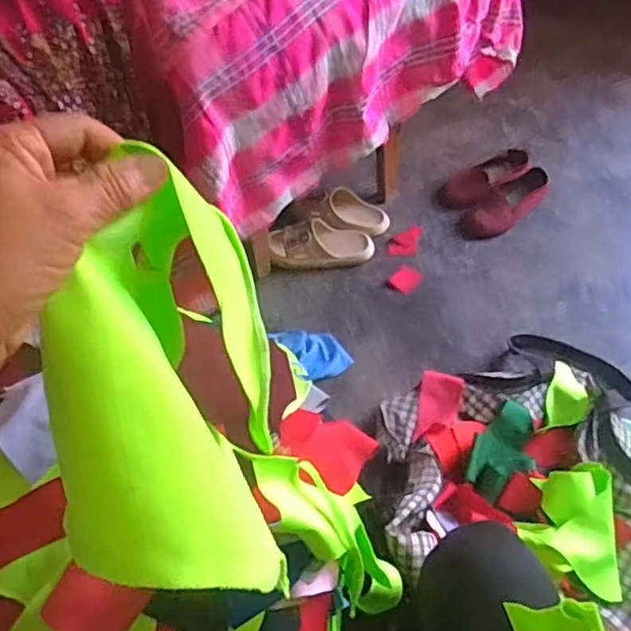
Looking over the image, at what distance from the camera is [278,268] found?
1289 millimetres

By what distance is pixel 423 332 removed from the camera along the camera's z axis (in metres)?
1.217

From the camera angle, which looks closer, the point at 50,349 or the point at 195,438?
the point at 50,349

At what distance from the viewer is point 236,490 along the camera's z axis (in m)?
0.327

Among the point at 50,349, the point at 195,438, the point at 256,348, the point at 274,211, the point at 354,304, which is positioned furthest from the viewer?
the point at 354,304

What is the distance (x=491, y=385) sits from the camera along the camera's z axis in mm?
1050

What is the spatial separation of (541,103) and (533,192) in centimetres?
49.4

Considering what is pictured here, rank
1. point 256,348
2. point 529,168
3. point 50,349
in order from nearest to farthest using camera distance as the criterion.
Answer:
point 50,349
point 256,348
point 529,168

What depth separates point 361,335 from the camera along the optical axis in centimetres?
121.6

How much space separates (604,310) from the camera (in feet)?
4.110

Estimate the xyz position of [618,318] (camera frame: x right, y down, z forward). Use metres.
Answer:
(0.589, 0.005, 1.239)

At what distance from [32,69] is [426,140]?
1.032 meters

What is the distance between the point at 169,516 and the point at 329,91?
76.9 cm

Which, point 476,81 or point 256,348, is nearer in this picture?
point 256,348

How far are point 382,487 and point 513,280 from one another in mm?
566

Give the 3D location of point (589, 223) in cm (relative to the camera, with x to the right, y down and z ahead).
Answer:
(60.1, -20.1, 139.4)

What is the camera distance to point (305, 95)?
35.74 inches

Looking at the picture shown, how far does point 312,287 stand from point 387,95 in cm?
41.2

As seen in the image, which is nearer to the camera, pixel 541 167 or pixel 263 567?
pixel 263 567

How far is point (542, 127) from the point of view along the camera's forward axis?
1639mm

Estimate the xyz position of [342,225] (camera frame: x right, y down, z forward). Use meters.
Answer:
(0.057, -0.190, 1.352)

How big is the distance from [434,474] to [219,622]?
0.472 metres

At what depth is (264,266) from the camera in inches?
49.98
